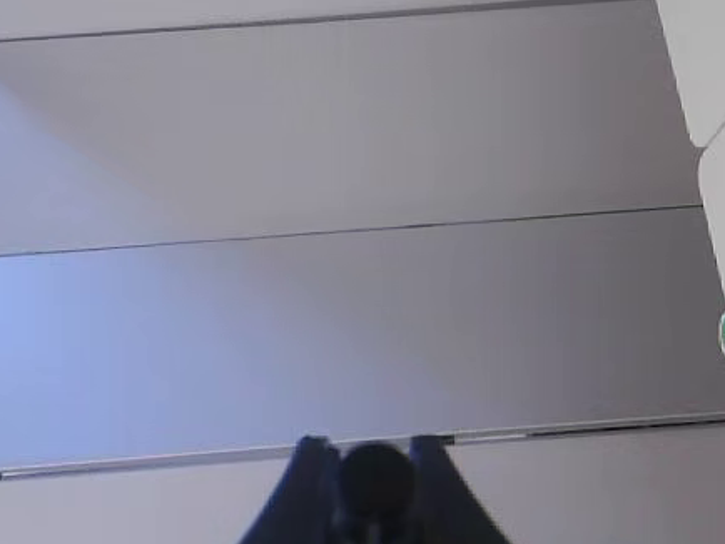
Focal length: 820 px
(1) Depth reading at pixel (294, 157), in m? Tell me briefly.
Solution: Looks like 1.49 m.
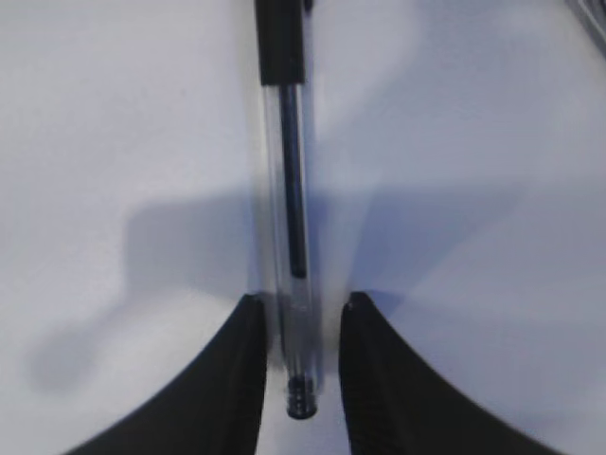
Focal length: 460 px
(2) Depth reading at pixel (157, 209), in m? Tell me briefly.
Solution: Looks like 0.12 m.
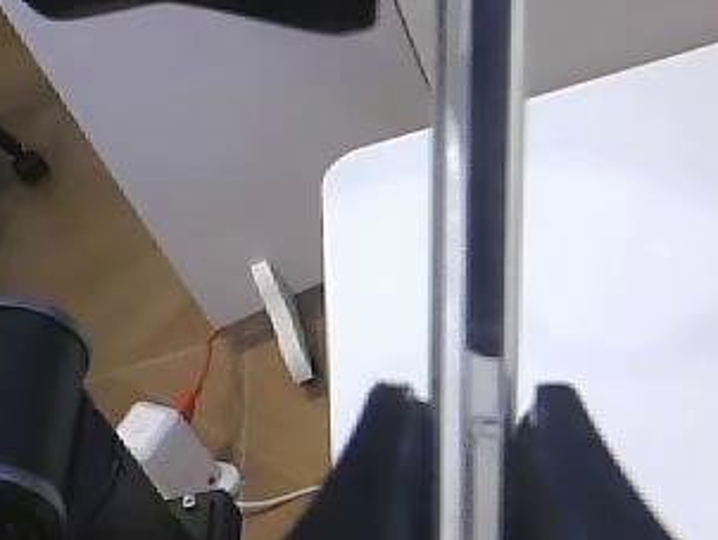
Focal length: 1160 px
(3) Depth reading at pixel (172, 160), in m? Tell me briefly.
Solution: Looks like 1.58 m.
